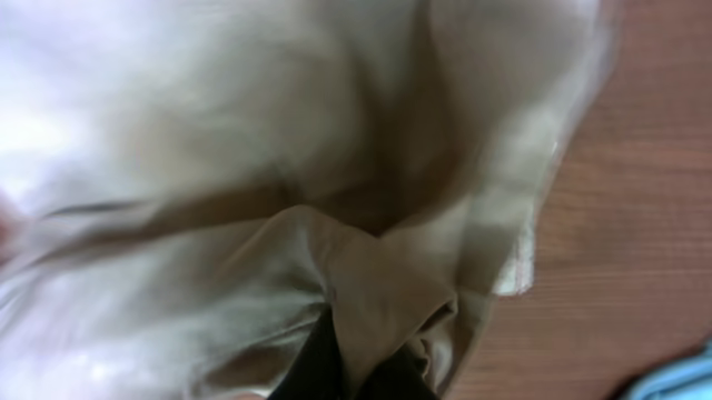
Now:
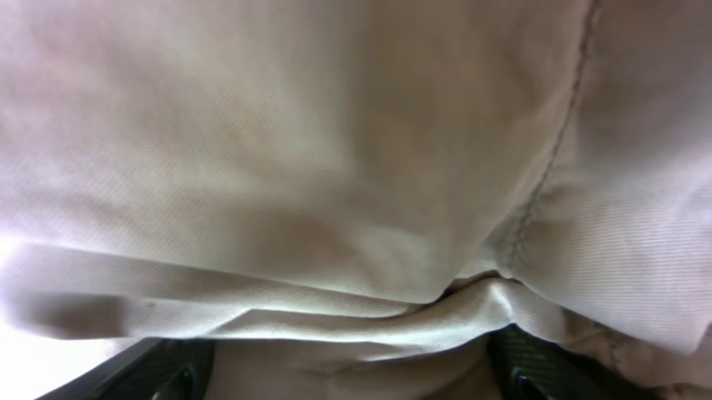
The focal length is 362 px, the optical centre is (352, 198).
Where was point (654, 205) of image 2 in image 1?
[444, 225]
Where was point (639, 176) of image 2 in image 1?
[440, 214]
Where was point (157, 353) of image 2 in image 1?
on the gripper
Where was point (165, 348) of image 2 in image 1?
on the gripper
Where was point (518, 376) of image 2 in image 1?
on the gripper
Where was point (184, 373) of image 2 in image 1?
on the gripper
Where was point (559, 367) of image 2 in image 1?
on the gripper
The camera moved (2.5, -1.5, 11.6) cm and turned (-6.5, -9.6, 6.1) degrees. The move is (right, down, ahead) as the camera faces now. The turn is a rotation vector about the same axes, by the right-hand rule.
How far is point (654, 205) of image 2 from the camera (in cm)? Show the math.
In image 1: (444, 225)
Lens distortion: small
With the camera's turn undone = (444, 225) rotated by (6.5, 9.6, -6.1) degrees = (512, 170)
Disparity in x = 512 - 654 = -142 px
Pixels from centre = 512 - 352 = 160 px
Depth = (focal length · move right - pixels from centre · move ahead) / disparity = (362 · 2.5 - 160 · 11.6) / (-142) = (905 - 1856) / (-142) = -951 / (-142) = 6.7 cm
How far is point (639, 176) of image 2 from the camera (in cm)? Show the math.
In image 1: (440, 214)
Lens distortion: small
With the camera's turn undone = (440, 214) rotated by (6.5, 9.6, -6.1) degrees = (507, 159)
Disparity in x = 507 - 639 = -132 px
Pixels from centre = 507 - 352 = 155 px
Depth = (focal length · move right - pixels from centre · move ahead) / disparity = (362 · 2.5 - 155 · 11.6) / (-132) = (905 - 1798) / (-132) = -893 / (-132) = 6.8 cm
